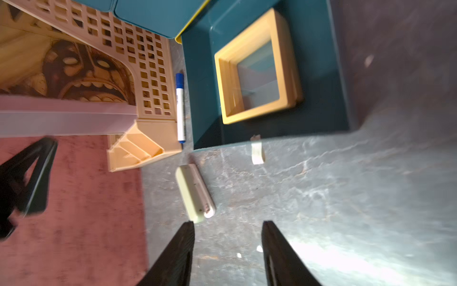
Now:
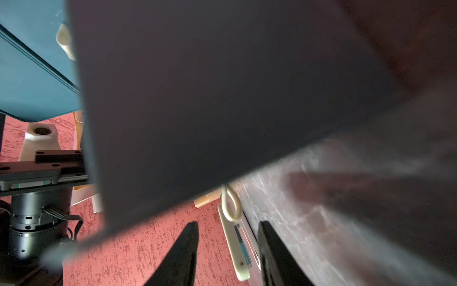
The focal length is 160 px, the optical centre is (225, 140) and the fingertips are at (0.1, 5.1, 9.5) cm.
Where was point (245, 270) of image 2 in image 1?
[201, 215]
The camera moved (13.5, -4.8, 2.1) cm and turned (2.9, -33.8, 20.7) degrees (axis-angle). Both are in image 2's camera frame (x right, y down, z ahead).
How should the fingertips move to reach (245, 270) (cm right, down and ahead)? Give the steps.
In image 1: (201, 215)
Lens distortion: small
With the camera's turn undone = (201, 215) rotated by (-2.9, 33.8, -20.7) degrees = (336, 223)
Shift in x = 336 - 245 = 91 px
Pixels from centre = 336 - 225 = 111 px
Depth = (focal length * move right - pixels from centre * move ahead) / shift = (160 * 13.5 - 111 * 2.1) / 91 = (2160 - 233.1) / 91 = 1926.9 / 91 = 21.2 cm
Right of the camera ~ 2.6 cm
Down from the camera ~ 16.1 cm
Offset = (right, down, depth) - fingertips = (2.6, 16.1, 21.2) - (0.1, 5.1, 9.5) = (2.5, 11.0, 11.7) cm
Between the fingers? no
